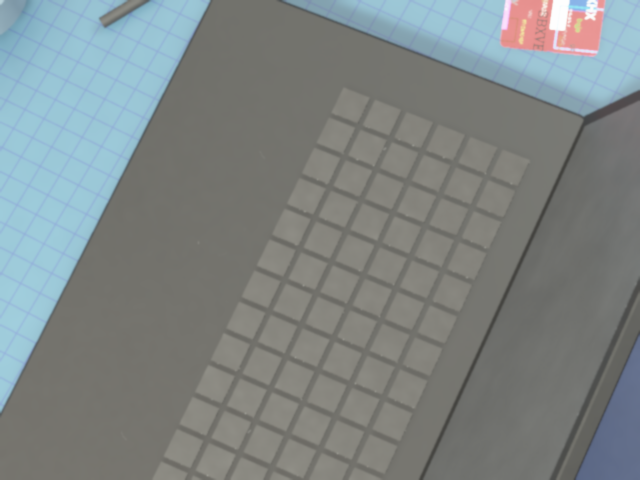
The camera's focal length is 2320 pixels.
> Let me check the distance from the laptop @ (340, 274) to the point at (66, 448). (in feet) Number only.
0.6
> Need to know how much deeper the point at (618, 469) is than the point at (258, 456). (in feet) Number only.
2.8
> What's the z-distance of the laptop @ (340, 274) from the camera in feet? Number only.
4.1
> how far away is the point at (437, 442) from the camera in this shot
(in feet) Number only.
3.9
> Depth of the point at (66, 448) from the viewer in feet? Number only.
4.0
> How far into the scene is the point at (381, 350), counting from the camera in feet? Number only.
4.0
